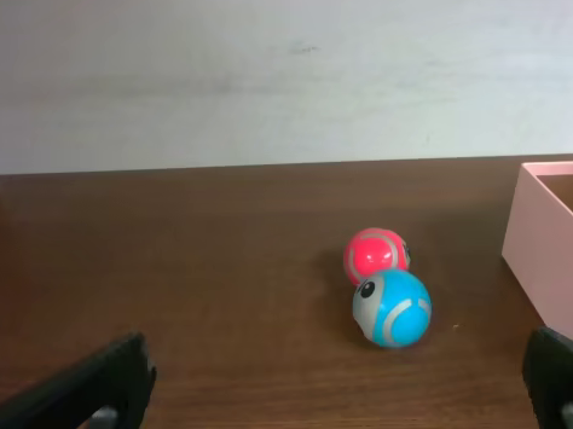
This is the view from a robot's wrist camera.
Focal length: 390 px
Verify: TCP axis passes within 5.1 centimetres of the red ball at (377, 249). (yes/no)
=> no
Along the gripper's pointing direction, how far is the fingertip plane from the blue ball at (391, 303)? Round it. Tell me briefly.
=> 15 centimetres from the fingertips.
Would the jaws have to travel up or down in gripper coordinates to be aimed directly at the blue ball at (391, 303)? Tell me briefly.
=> The gripper should go down.
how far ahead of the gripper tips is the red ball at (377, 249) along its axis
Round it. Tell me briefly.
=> About 21 centimetres along the axis.
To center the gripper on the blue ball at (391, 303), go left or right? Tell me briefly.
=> That's right.
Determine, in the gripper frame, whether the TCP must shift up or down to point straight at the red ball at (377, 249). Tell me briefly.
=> It's down.
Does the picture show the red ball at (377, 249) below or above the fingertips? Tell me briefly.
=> The red ball at (377, 249) appears above the fingertips in the picture.
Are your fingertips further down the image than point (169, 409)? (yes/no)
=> No.
